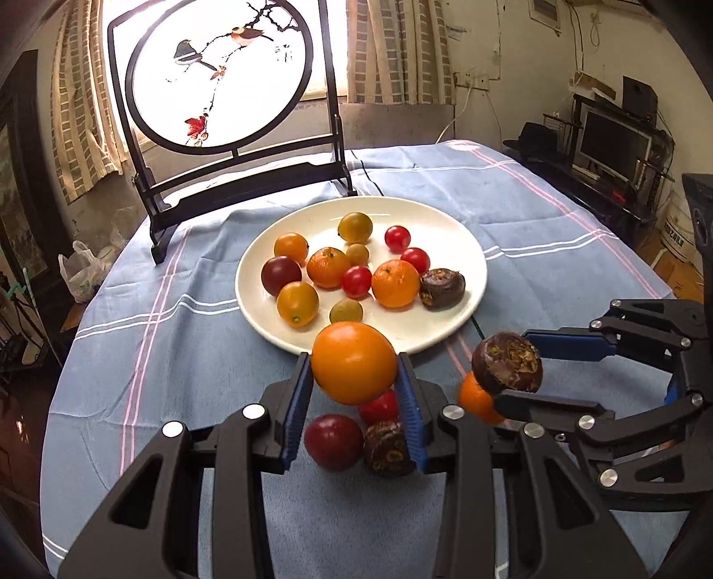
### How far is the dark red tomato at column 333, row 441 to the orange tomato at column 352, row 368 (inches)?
approx. 3.0 inches

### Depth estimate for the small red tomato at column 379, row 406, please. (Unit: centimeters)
approx. 16.6 centimeters

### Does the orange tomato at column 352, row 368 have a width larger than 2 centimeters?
yes

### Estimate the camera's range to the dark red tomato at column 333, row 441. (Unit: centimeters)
approx. 14.5 centimeters

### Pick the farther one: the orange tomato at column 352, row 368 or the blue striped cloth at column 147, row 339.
the blue striped cloth

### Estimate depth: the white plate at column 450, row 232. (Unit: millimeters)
approx. 303 millimeters

